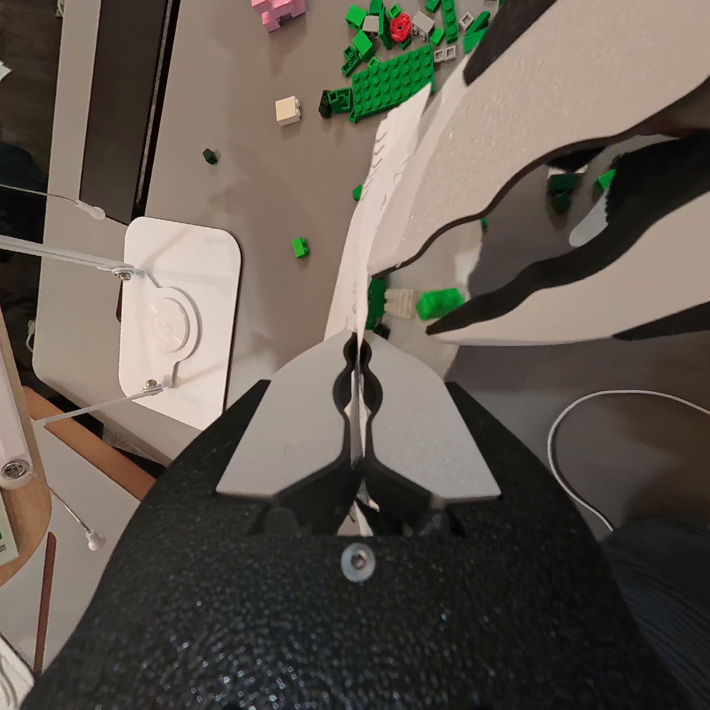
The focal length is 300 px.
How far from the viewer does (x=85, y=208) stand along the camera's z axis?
24.5cm

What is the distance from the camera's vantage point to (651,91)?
54mm

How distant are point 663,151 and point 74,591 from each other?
2.269 feet

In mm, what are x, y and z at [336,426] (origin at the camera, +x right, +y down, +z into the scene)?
(-5, 19, 80)

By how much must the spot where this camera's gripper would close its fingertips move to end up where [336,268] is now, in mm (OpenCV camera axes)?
(-18, -71, 132)

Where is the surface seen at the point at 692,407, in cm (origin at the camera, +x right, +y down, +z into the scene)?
(23.0, 3.6, 20.3)

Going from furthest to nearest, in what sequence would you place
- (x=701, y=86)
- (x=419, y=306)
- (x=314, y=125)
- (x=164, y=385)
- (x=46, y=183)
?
(x=46, y=183) → (x=164, y=385) → (x=314, y=125) → (x=419, y=306) → (x=701, y=86)

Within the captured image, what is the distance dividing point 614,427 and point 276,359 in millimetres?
292

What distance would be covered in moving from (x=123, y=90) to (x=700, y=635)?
0.62 m

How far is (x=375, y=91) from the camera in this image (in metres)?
0.24

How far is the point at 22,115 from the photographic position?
1445 millimetres

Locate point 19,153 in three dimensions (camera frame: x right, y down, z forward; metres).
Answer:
(-1.559, -0.938, 1.385)

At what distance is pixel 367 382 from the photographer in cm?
10.0

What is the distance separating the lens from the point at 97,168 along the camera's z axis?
358 millimetres

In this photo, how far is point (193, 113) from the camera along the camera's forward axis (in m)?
0.30

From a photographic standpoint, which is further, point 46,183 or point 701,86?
point 46,183

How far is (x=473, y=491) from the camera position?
0.07 meters

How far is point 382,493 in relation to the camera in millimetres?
73

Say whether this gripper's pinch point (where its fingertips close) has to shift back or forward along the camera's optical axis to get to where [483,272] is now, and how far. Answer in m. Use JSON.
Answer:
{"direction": "forward", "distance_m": 0.092}

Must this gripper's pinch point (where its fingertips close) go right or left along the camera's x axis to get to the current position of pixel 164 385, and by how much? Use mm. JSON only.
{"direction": "left", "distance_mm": 224}

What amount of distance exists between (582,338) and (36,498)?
328mm

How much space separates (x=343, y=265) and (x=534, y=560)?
121 mm

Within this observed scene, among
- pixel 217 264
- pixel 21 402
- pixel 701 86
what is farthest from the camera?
pixel 217 264

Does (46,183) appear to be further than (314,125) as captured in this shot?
Yes

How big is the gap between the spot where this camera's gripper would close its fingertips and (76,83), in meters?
0.50

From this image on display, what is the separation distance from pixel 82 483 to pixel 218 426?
443 millimetres

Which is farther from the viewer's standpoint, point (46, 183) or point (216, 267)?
point (46, 183)
